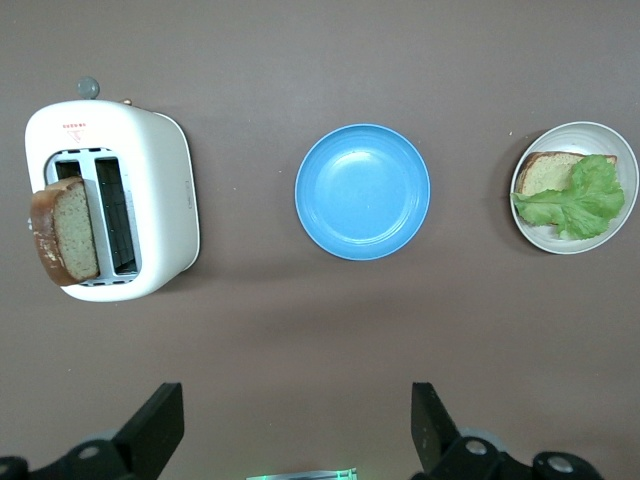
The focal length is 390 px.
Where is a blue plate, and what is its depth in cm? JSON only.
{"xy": [363, 187], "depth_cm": 58.2}
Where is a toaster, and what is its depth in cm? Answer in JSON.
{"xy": [127, 150], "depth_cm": 41.1}
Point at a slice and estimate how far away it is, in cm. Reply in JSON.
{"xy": [61, 222], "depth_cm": 37.3}
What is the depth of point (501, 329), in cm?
64.3
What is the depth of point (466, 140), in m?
0.583
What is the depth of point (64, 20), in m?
0.526
